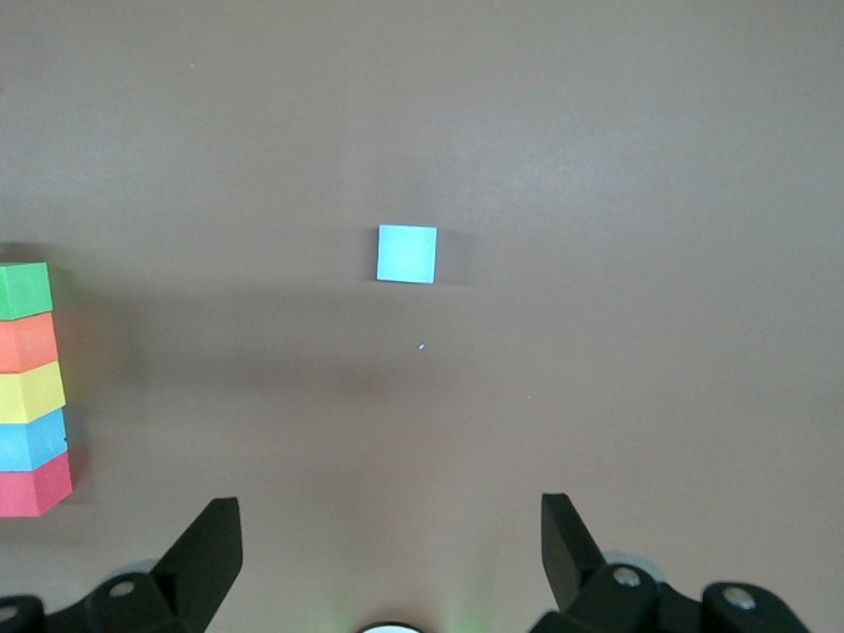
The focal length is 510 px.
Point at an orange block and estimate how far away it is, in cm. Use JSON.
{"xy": [28, 339], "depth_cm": 58.7}
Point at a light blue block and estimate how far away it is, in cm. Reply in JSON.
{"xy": [405, 247], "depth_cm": 54.1}
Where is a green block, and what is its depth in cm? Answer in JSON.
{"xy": [24, 282], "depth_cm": 57.7}
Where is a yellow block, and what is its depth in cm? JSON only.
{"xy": [30, 394], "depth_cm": 59.8}
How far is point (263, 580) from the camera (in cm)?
68.8
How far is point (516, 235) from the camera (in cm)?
59.2
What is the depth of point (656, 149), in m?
0.569
